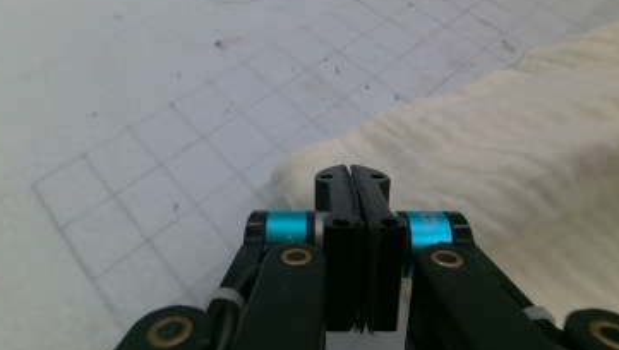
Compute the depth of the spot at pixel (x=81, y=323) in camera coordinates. 0.110 m
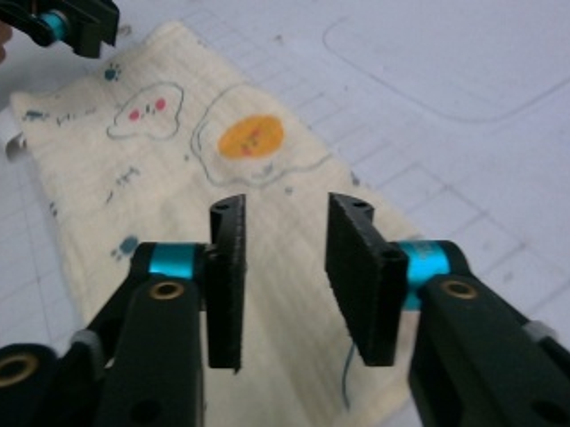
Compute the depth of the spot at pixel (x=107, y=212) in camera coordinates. 0.204 m
